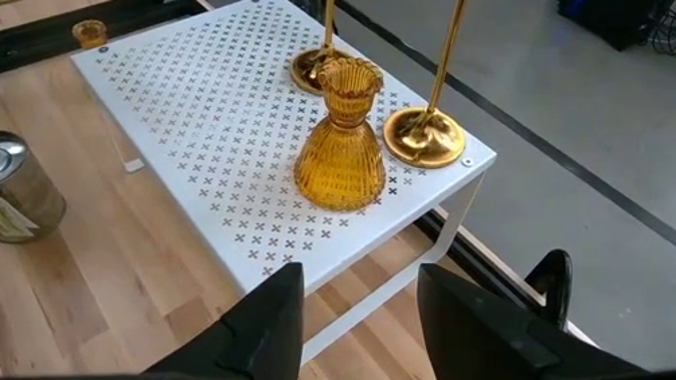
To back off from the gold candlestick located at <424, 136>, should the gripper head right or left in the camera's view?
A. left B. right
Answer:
A.
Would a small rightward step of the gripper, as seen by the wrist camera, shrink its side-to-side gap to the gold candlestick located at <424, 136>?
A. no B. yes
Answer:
B.
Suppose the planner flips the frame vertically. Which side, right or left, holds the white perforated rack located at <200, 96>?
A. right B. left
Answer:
B.
